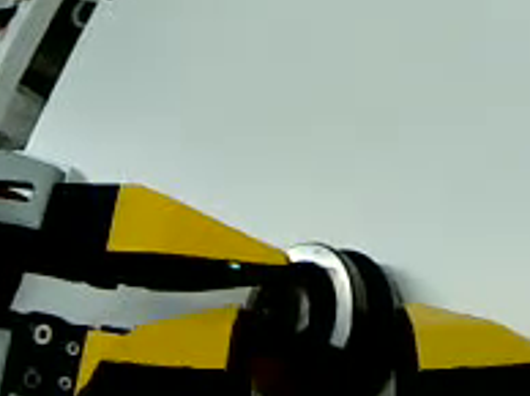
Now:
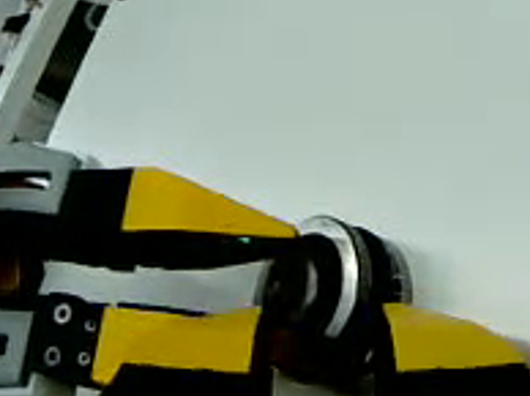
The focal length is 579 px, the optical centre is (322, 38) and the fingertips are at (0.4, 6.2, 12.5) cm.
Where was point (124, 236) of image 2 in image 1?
[108, 255]
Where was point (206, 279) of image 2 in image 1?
[192, 302]
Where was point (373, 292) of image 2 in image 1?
[370, 315]
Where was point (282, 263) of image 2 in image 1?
[271, 290]
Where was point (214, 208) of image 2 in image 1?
[202, 231]
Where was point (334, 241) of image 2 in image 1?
[327, 269]
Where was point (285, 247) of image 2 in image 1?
[275, 274]
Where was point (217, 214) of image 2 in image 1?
[205, 237]
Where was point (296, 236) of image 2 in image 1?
[287, 263]
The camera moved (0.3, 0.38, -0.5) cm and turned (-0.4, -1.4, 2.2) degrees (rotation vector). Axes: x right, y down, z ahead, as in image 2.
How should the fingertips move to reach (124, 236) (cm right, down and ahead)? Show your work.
Match in image 1: (108, 255)
Lens distortion: too large to triangulate
Estimated depth ≈ 13.8 cm
Right of the camera ≈ -5.1 cm
Down from the camera ≈ 5.2 cm
From the fingertips = (right, down, depth) − fingertips = (-5.1, 5.2, 13.8) − (0.4, 6.2, 12.5) = (-5.5, -1.0, 1.3) cm
If I closed now, would that point be between the fingertips? no
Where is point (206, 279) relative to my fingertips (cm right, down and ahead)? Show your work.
Match in image 1: (192, 302)
Lens distortion: too large to triangulate
Estimated depth ≈ 20.5 cm
Right of the camera ≈ -4.4 cm
Down from the camera ≈ 9.3 cm
From the fingertips = (right, down, depth) − fingertips = (-4.4, 9.3, 20.5) − (0.4, 6.2, 12.5) = (-4.8, 3.1, 8.0) cm
If I closed now, would that point be between the fingertips? no
